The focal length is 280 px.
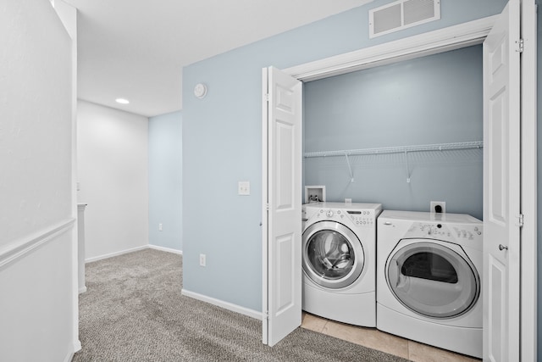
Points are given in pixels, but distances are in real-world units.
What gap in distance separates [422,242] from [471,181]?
3.03 feet

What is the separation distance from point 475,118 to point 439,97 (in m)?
0.36

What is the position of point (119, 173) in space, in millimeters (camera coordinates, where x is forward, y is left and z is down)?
(4637, 2526, -127)

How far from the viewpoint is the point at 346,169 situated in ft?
9.95

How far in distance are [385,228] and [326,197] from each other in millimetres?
1029

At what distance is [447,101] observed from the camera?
8.41 ft

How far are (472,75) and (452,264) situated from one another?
1.69 meters

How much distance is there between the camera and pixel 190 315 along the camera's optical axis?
8.12 ft

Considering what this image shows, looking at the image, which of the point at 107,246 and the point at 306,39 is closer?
the point at 306,39

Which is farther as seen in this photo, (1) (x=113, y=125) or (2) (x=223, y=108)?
(1) (x=113, y=125)

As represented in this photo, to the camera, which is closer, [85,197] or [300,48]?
[300,48]

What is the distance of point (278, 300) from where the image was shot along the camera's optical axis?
2057 millimetres

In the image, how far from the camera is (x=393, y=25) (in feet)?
6.06

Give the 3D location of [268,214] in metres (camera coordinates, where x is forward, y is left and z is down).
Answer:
(1.99, 0.02, 0.24)

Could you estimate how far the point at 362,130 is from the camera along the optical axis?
2.97 m

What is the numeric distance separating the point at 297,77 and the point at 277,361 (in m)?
2.08

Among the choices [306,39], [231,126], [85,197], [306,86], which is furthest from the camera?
[85,197]

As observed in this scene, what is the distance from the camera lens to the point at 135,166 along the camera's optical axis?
4883 mm

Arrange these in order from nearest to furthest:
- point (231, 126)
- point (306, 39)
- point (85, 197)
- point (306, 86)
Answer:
point (306, 39)
point (231, 126)
point (306, 86)
point (85, 197)

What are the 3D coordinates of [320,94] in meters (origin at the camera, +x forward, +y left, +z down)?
(3.18, -0.57, -0.99)

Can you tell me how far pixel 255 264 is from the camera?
8.16ft

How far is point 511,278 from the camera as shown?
1253mm

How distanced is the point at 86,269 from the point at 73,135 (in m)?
2.66
